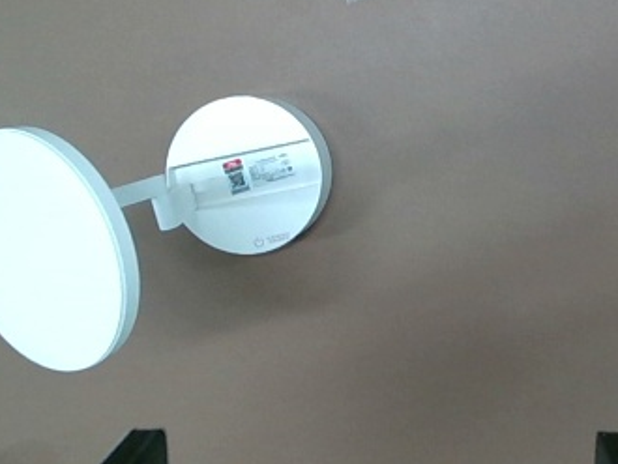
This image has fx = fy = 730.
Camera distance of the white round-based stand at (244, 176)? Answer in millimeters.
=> 551 mm
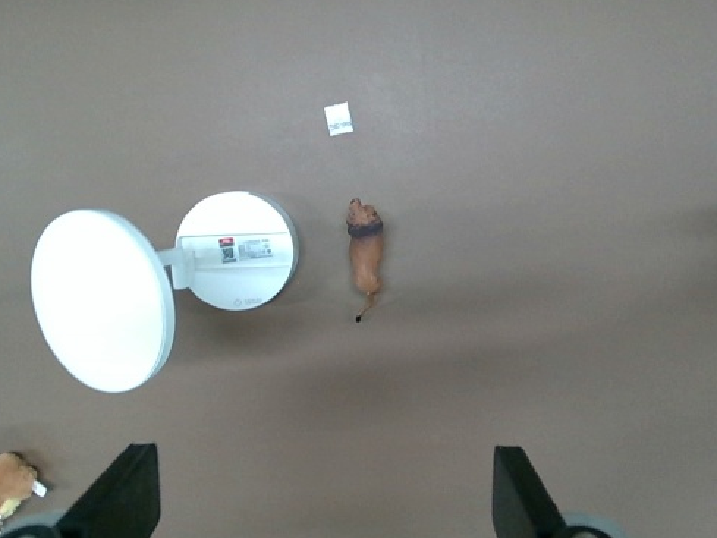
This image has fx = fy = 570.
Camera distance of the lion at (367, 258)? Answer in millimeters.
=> 537 mm
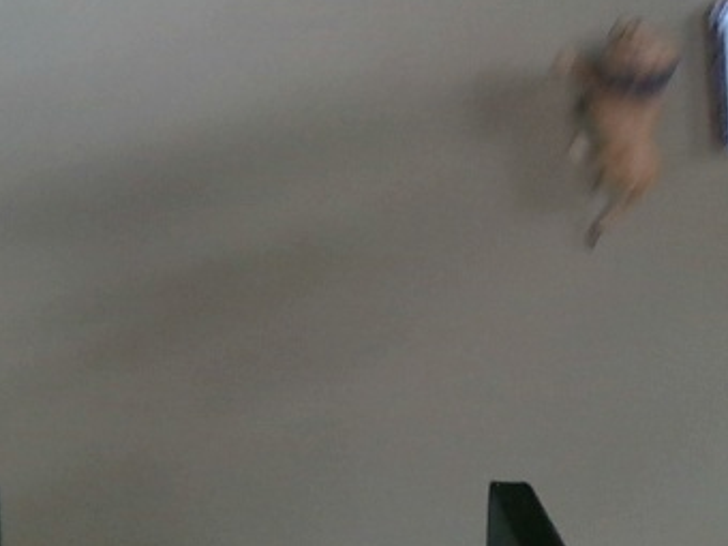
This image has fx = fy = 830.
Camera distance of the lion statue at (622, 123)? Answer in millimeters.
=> 472 mm
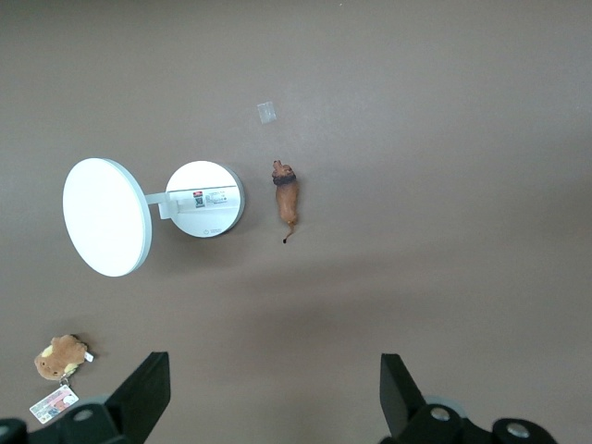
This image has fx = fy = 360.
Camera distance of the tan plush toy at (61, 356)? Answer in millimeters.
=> 603 mm
